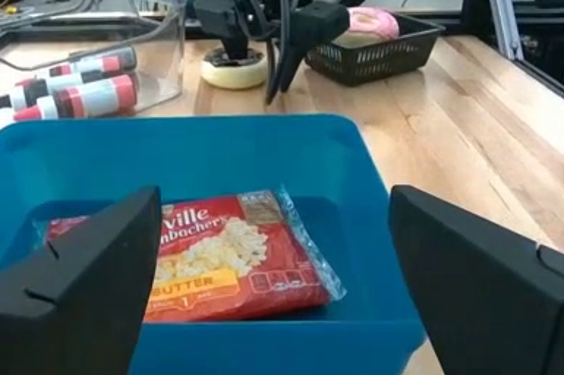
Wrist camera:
Question: With only the camera's flash as light, would the snack packet @ [204, 251] receive more flash light than the pale doughnut?
Answer: yes

Question: Suppose the image is rotated 180 degrees. Which of the pale doughnut or the snack packet @ [204, 251] would end up nearer the bottom edge?
Answer: the pale doughnut

Question: Imagine arms parked at each side of the frame. Which arm, right or left, would need to stretch less to reach the blue bin @ [13, 182]?
Answer: left

Question: First claim: the snack packet @ [204, 251] is not nearer the camera than the pale doughnut. Second claim: the pale doughnut is not nearer the camera than the snack packet @ [204, 251]. Which is accurate, the second claim or the first claim?
Answer: the second claim

